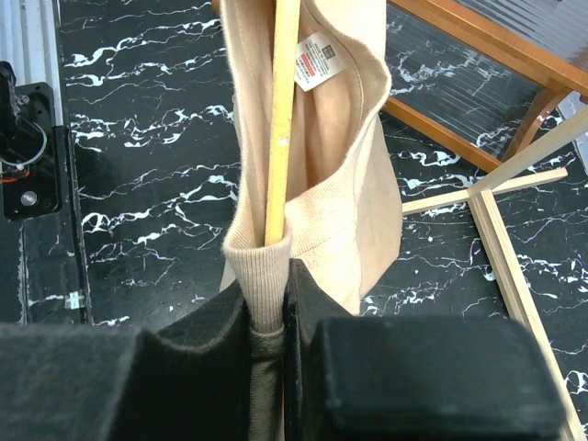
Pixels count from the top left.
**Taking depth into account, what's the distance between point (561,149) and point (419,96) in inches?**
about 8.7 inches

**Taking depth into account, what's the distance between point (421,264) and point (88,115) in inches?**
about 20.0 inches

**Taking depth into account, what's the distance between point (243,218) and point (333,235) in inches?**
about 2.3 inches

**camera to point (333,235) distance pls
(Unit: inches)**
about 6.1 inches

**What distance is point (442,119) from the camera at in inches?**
about 20.7 inches

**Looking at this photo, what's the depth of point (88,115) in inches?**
about 20.2 inches

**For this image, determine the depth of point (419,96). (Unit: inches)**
about 21.1 inches

